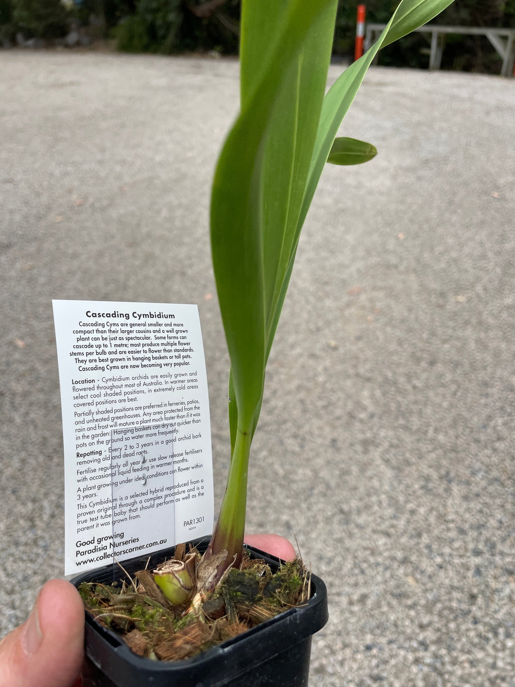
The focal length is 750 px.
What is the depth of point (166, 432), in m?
0.372
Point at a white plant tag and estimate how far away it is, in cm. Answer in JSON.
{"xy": [133, 399], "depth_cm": 36.1}
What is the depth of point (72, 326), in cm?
34.5
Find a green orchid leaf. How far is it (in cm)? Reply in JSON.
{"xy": [351, 152], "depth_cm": 36.4}
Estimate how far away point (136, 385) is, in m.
0.362
